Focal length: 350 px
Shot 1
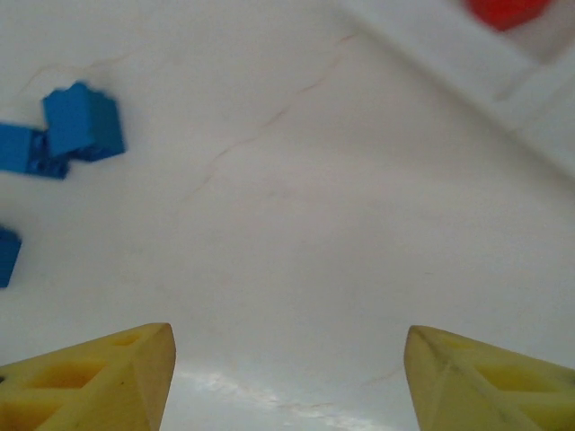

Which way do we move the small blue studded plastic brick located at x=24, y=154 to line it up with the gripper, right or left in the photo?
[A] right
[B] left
A
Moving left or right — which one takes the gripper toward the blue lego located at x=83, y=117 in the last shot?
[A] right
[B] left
B
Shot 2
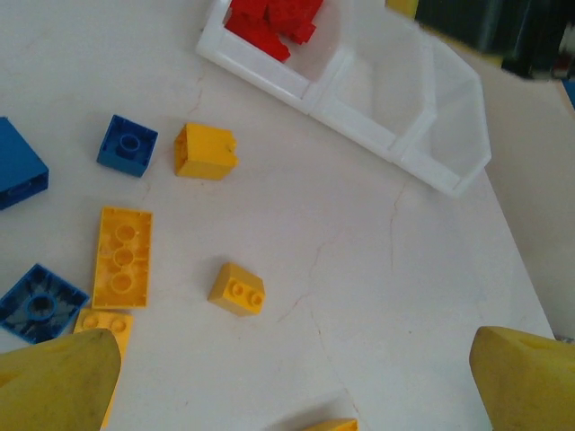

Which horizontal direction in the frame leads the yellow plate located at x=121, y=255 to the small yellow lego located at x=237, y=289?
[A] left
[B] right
B
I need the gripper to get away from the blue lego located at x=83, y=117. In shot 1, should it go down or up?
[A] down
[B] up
A
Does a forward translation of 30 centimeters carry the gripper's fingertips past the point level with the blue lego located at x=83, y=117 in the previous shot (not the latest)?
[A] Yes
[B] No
A
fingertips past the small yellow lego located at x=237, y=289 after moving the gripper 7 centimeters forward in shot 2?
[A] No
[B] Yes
A
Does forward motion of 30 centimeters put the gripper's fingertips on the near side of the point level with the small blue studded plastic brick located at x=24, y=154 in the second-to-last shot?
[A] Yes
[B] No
B
